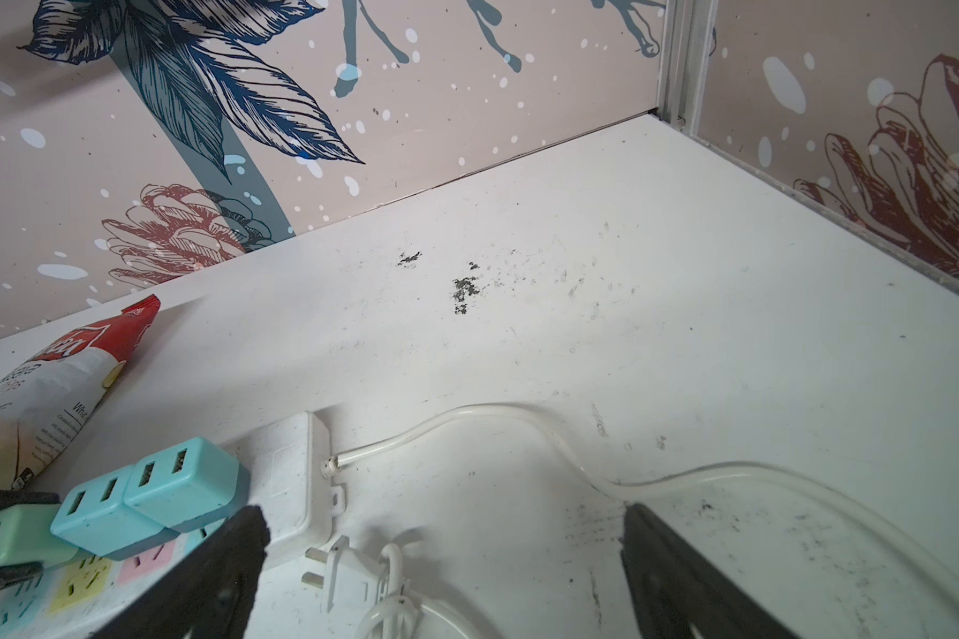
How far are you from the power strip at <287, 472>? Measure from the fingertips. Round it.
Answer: 17 cm
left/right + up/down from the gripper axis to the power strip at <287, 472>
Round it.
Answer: left by 9 cm and down by 9 cm
